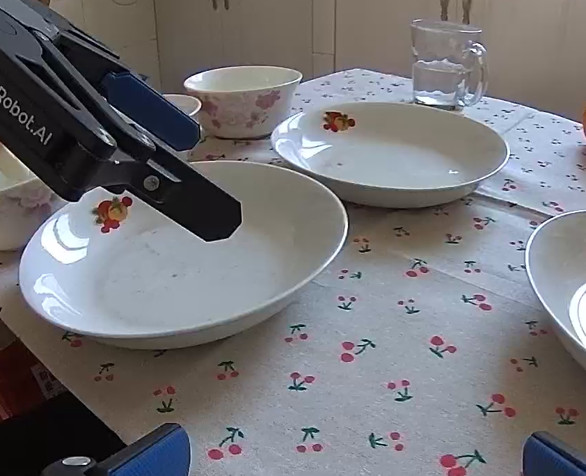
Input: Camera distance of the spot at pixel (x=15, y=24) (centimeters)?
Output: 15.4 cm
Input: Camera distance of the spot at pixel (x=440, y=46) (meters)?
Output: 0.514 m
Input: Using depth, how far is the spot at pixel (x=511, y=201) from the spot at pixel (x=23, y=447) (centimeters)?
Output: 39.1 cm
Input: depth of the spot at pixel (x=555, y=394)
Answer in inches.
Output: 7.8 in
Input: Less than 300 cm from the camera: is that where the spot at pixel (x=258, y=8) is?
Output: yep
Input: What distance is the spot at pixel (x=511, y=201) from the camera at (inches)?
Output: 14.2 in
